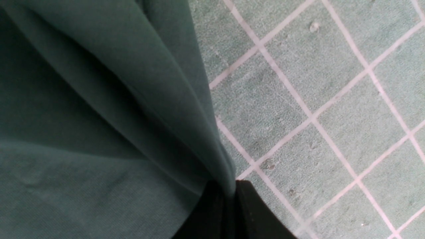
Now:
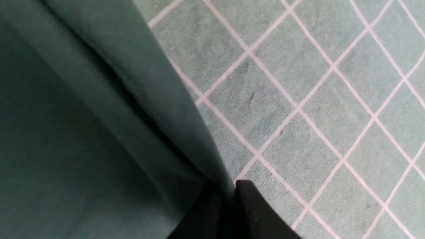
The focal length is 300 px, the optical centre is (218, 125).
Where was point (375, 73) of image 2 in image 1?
out of view
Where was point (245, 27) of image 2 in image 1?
out of view
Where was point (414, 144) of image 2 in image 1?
out of view
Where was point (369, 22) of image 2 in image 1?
out of view
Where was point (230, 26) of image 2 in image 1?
out of view
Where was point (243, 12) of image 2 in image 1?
out of view
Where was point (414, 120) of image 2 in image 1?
out of view
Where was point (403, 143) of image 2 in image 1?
out of view
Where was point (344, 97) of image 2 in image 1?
out of view
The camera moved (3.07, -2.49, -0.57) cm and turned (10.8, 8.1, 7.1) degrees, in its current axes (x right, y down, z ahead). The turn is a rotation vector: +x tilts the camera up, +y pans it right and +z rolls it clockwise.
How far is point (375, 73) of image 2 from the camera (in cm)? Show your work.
Same point in image 1: out of view, so can't triangulate
Depth by eye ~ 20.9 cm
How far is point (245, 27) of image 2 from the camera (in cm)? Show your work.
Same point in image 1: out of view, so can't triangulate
Depth by eye ~ 17.6 cm
